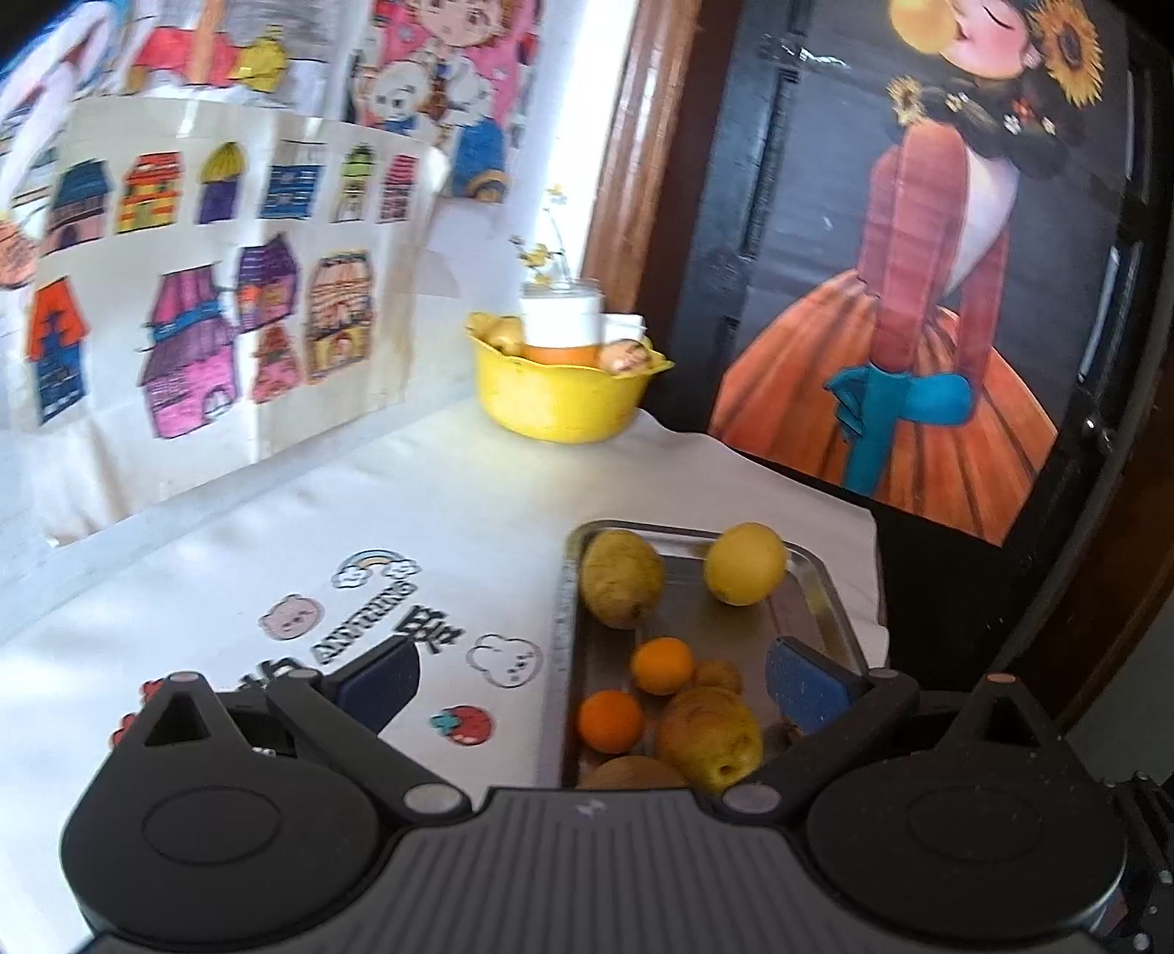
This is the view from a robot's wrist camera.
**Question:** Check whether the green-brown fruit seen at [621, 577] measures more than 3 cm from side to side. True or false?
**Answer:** True

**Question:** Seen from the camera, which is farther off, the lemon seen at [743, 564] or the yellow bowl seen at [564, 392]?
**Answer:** The yellow bowl

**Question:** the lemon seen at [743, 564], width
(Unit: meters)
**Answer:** Roughly 0.053 m

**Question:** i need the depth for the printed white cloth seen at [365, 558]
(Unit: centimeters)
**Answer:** Roughly 34.5 cm

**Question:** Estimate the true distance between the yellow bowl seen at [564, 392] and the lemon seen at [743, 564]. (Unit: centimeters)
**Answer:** Roughly 23.4 cm

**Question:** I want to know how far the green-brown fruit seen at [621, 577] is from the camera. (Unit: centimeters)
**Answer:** Roughly 31.4 cm

